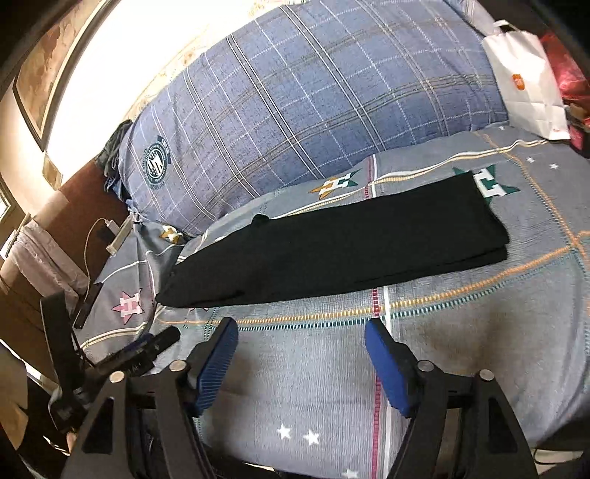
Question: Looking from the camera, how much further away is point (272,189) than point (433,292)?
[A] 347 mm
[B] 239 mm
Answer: [A]

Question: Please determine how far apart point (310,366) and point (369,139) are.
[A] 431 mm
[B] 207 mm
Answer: [A]

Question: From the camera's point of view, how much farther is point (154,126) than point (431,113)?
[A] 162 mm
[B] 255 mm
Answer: [A]

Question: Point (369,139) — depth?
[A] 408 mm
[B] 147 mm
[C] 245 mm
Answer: [A]

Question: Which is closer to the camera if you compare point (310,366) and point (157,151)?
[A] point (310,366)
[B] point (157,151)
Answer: [A]

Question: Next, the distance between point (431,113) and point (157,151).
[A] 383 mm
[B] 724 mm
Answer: [B]

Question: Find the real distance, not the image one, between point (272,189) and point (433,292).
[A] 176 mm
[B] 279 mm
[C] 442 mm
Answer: [C]

